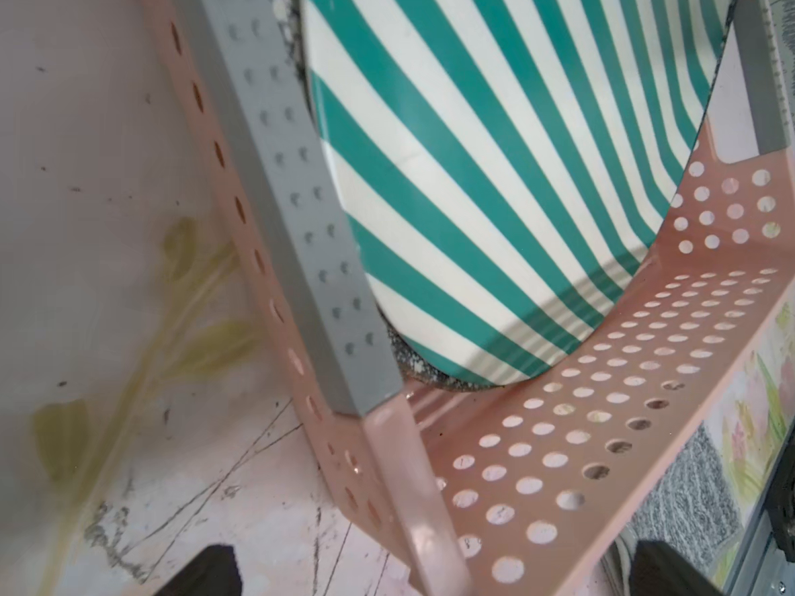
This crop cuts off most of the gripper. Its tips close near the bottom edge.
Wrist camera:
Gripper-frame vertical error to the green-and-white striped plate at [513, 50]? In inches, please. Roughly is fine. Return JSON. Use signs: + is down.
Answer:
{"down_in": -4}
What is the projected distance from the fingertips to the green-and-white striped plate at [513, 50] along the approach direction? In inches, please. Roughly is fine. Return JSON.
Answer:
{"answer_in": 4}
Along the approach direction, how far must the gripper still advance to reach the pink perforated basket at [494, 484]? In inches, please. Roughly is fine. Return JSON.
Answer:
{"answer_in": 2}
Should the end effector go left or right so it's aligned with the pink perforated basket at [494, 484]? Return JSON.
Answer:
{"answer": "right"}
